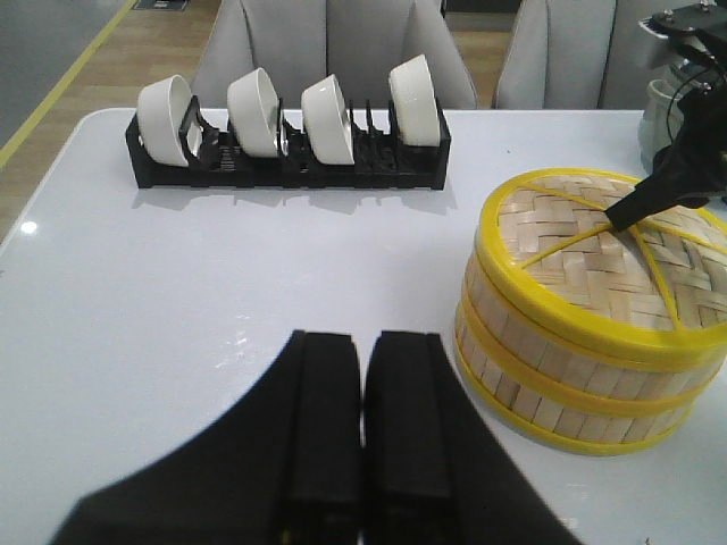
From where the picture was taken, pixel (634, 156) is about 83 centimetres away.
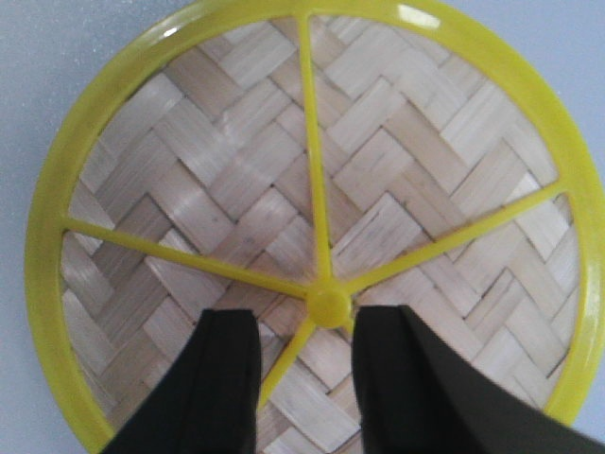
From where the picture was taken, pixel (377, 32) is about 17 centimetres away.
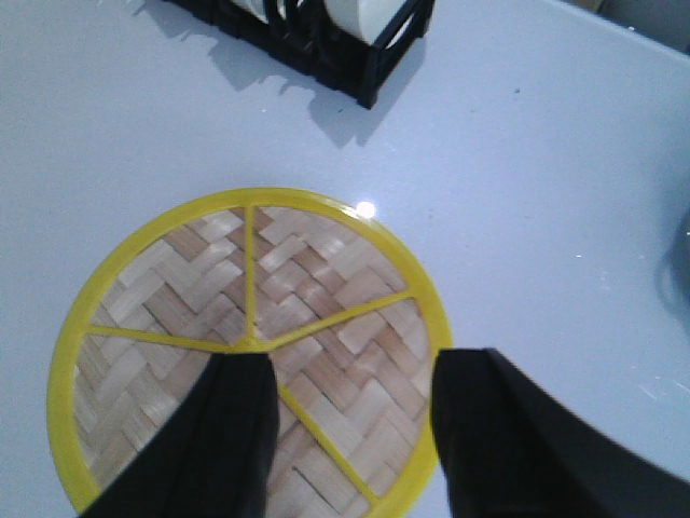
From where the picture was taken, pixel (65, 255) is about 45 centimetres away.
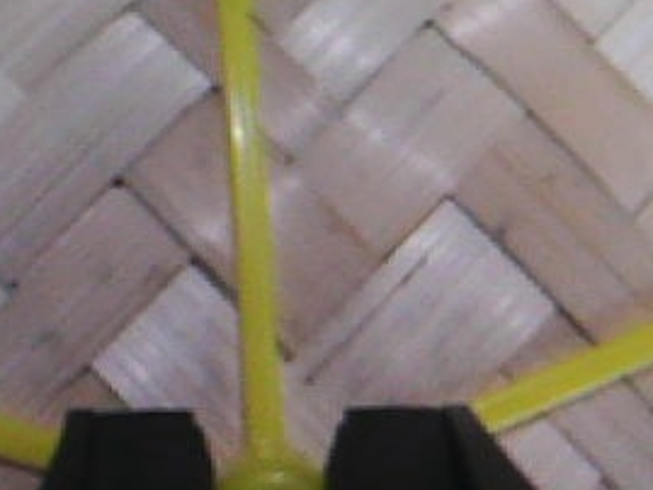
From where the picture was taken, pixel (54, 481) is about 10 centimetres away.
